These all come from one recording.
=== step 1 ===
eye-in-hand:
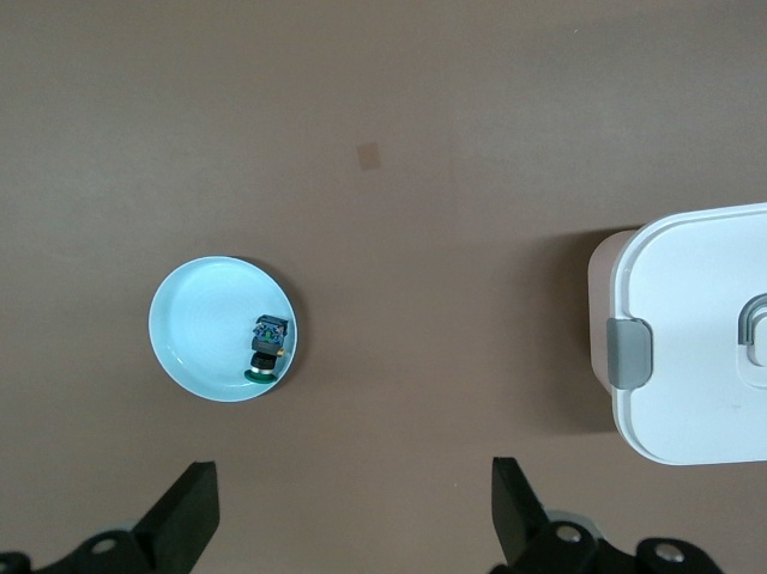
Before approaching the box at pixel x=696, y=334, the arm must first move 281 millimeters to the right and 4 millimeters up.
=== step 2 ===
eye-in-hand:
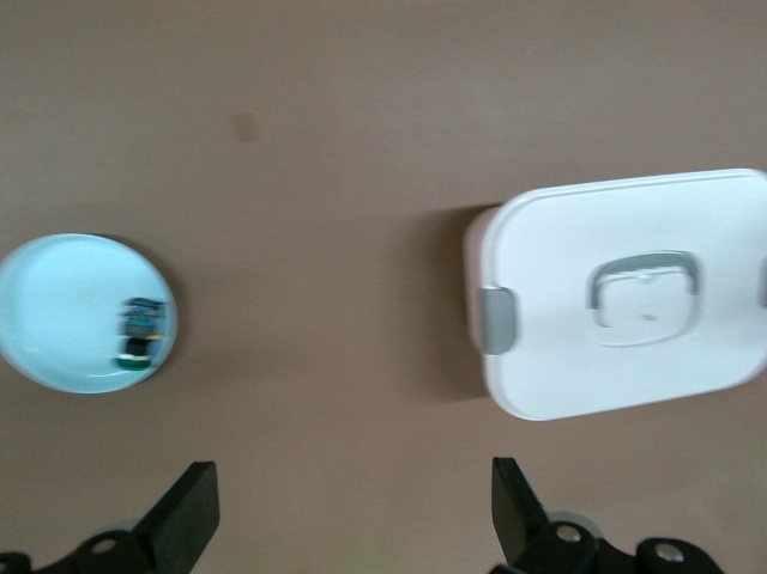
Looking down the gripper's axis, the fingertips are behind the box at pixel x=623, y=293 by 297 millimeters.
